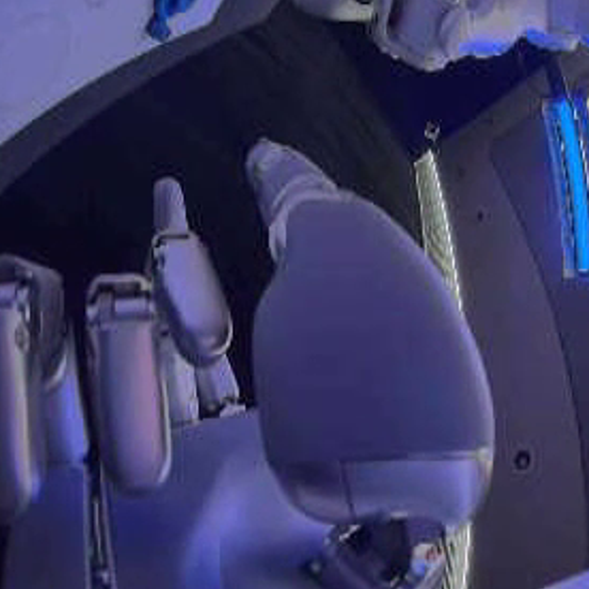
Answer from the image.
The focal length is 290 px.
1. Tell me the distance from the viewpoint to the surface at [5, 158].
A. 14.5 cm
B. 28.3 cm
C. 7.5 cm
A
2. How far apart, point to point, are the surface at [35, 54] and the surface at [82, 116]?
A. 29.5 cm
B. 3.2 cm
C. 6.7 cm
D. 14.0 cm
D
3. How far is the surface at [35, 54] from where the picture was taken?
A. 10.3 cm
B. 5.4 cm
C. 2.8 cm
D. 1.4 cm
A
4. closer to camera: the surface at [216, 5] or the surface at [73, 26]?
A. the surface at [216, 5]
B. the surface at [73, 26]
B
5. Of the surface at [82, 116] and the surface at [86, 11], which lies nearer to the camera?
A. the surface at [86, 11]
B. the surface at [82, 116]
A
